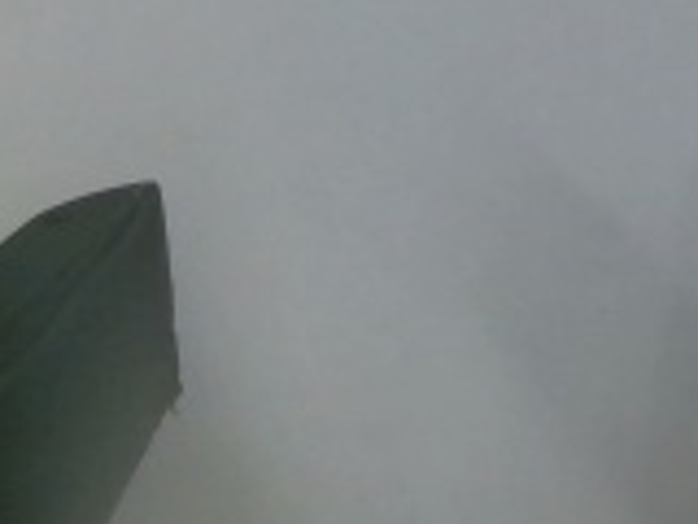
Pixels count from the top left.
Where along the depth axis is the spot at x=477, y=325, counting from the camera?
Roughly 15.6 centimetres
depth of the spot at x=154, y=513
Roughly 16.1 centimetres
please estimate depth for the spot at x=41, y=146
Roughly 20.3 centimetres
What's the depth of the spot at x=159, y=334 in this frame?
Roughly 9.8 centimetres
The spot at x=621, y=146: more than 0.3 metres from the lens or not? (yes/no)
No
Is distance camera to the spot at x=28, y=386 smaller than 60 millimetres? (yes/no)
No
